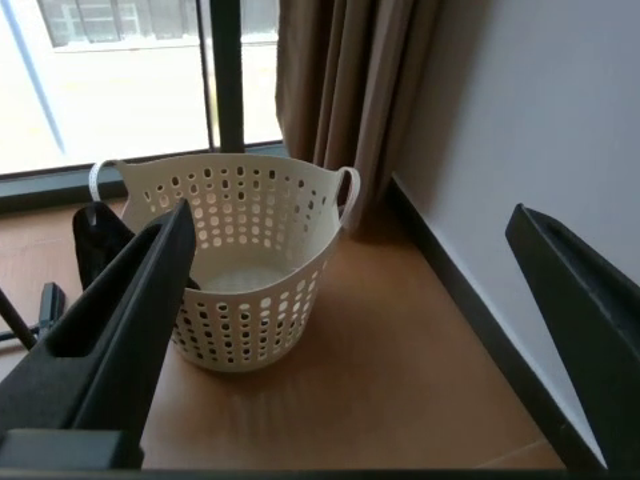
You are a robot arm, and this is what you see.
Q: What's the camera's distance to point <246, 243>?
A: 1042 millimetres
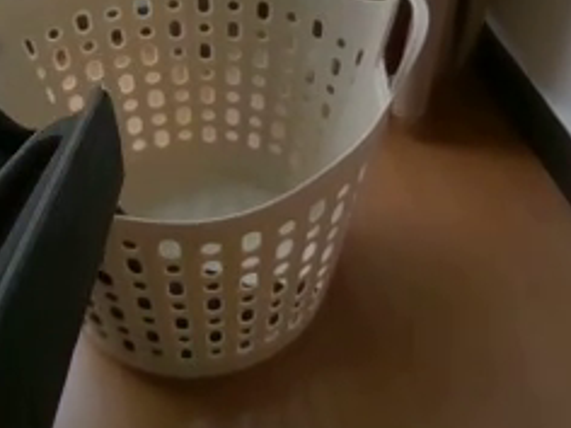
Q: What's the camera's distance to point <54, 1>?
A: 863 millimetres
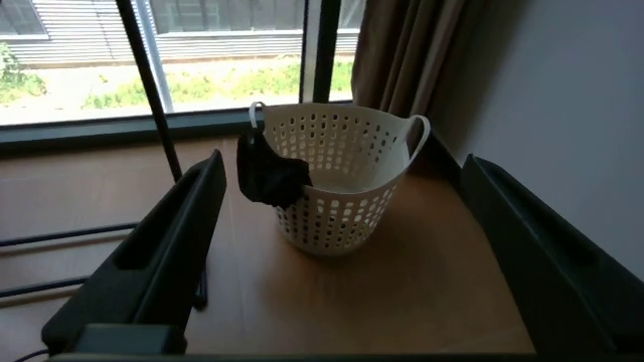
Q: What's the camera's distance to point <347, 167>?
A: 1134 millimetres
